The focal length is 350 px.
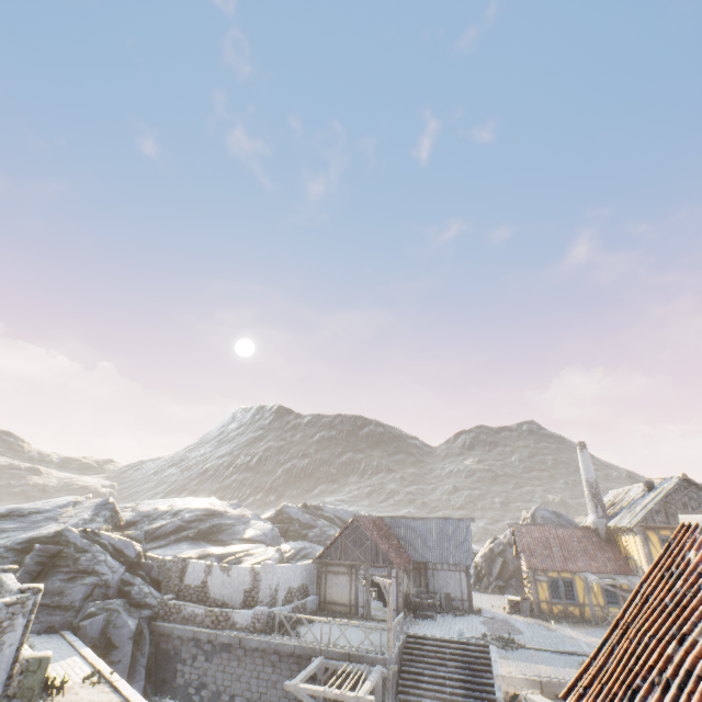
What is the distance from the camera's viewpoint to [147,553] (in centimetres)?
2481

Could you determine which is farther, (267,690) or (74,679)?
(267,690)

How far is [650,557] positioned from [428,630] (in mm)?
14291

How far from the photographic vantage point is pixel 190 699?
17719 mm

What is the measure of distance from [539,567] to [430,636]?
10614 millimetres

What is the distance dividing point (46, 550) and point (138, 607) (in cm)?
616

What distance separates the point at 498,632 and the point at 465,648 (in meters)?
3.48

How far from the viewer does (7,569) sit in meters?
16.0

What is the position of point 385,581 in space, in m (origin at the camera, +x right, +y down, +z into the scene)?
(1.74, 11.64, 17.69)

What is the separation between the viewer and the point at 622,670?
5703mm

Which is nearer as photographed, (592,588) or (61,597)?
(61,597)

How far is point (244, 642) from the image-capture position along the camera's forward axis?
18.3 meters

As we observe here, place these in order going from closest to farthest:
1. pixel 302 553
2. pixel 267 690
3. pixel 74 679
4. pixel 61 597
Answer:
pixel 74 679, pixel 267 690, pixel 61 597, pixel 302 553

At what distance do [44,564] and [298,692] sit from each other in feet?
54.1

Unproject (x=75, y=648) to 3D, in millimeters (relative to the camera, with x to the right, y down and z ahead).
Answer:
(-12440, 13429, 15828)

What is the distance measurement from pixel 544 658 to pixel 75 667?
20.7 m

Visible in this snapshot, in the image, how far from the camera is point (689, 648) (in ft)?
16.7

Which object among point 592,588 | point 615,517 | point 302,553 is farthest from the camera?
point 302,553

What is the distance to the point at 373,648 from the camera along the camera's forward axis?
1667 cm

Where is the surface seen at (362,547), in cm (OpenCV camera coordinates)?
(78, 1335, 2380)

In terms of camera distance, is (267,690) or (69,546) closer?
(267,690)

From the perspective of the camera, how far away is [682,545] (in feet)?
22.1

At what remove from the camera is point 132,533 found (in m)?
28.5
